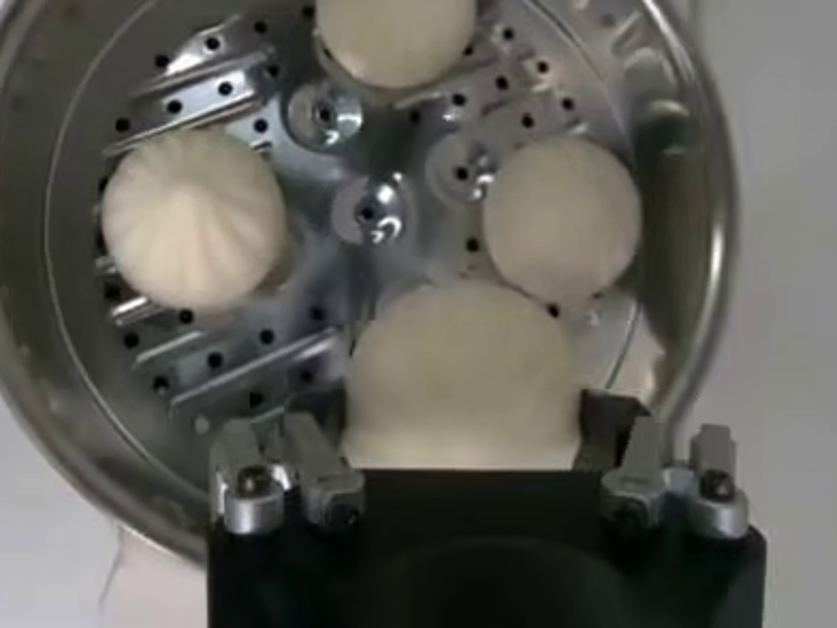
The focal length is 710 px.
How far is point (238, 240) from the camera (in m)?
0.28
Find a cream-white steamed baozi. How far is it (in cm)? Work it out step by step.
Location: (195, 214)
Endpoints: (101, 220), (285, 220)
Apparent size = 285 − 101 = 184 px
True size ≈ 7.2 cm
Depth = focal length × true size ÷ apparent size = 710 × 7.2 ÷ 184 = 27.8 cm
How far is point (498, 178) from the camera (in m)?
0.33
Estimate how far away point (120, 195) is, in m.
0.28
